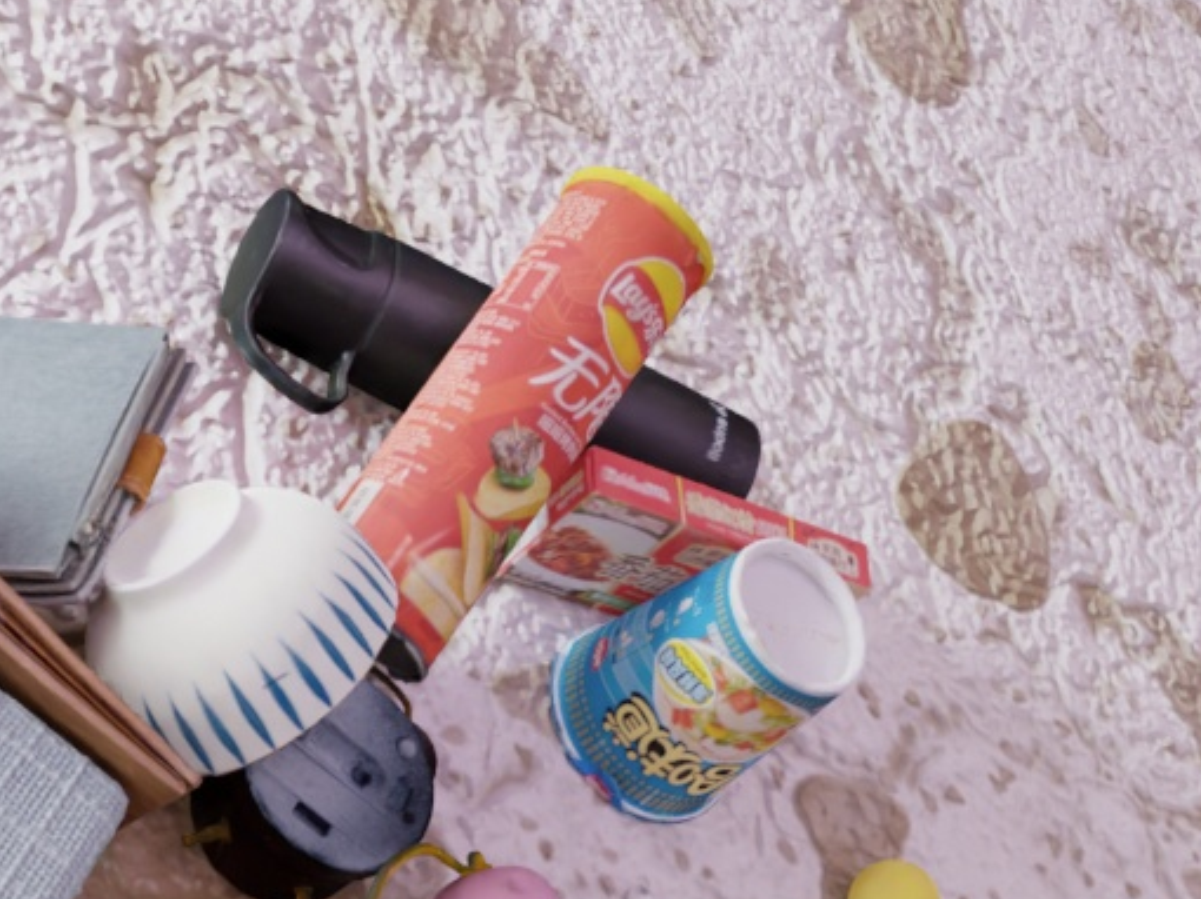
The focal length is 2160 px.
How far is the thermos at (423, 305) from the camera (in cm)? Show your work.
Edge pixels: (228, 267), (742, 495)
Physical size across the view: about 24.5 cm
Apparent size = sqrt((742 - 228)^2 + (495 - 267)^2) = 562 px
Distance from the camera = focal length * physical size / apparent size = 2160 * 24.5 / 562 = 94.2 cm
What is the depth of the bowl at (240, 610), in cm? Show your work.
Edge pixels: (133, 711), (338, 513)
Physical size across the view: about 10.2 cm
Apparent size = sqrt((338 - 133)^2 + (711 - 513)^2) = 285 px
Distance from the camera = focal length * physical size / apparent size = 2160 * 10.2 / 285 = 77.3 cm
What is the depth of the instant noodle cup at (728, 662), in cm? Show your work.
Edge pixels: (564, 754), (856, 598)
Physical size across the view: about 13.9 cm
Apparent size = sqrt((856 - 564)^2 + (754 - 598)^2) = 331 px
Distance from the camera = focal length * physical size / apparent size = 2160 * 13.9 / 331 = 90.7 cm
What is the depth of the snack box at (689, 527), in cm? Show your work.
Edge pixels: (557, 494), (870, 590)
Physical size across the view: about 14.4 cm
Apparent size = sqrt((870 - 557)^2 + (590 - 494)^2) = 327 px
Distance from the camera = focal length * physical size / apparent size = 2160 * 14.4 / 327 = 95.1 cm
